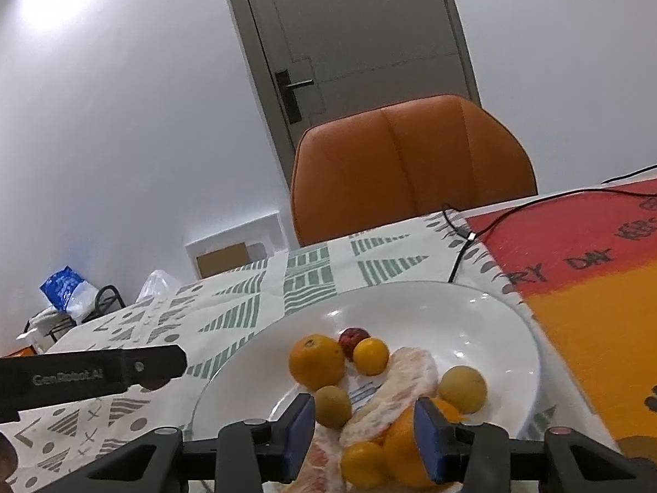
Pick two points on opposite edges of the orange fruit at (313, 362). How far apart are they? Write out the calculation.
Physical span: about 3.8 cm
Edges: (289, 370), (342, 353)
Apparent span = sqrt((342 - 289)^2 + (370 - 353)^2) = 56 px
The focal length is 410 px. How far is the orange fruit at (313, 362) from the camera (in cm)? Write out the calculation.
Distance = focal length * physical span / apparent span = 410 * 3.8 / 56 = 27.8 cm
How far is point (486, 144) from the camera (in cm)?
73.8
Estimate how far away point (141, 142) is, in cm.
151.3
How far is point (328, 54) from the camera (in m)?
1.437
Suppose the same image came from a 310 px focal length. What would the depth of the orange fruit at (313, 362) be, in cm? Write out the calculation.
Distance = focal length * physical span / apparent span = 310 * 3.8 / 56 = 21.0 cm
